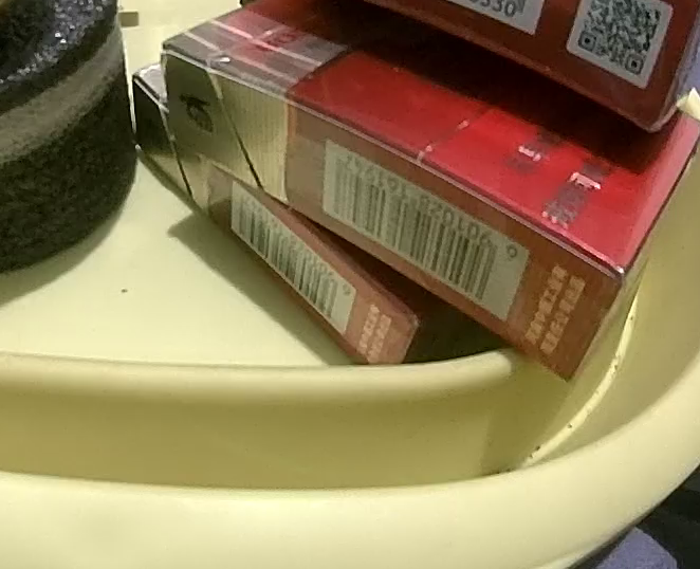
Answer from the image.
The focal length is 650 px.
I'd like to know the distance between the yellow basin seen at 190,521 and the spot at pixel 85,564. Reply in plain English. The distance of the yellow basin seen at 190,521 from the spot at pixel 85,564 is about 0.010 meters.
